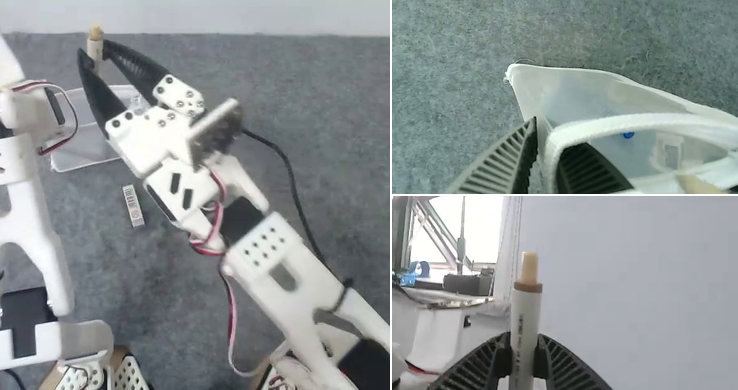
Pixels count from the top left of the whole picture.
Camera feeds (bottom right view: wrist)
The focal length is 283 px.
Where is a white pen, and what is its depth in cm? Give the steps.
Position in the image: (522, 308)
Endpoints: (510, 341), (536, 343)
Span in the image = √((536 − 510)² + (343 − 341)²) = 26 px
True span ≈ 1.1 cm
Distance = focal length × true span / span in the image = 283 × 1.1 / 26 = 12.0 cm
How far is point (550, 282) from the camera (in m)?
0.56
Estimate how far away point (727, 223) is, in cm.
37.6
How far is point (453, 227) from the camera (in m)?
1.03
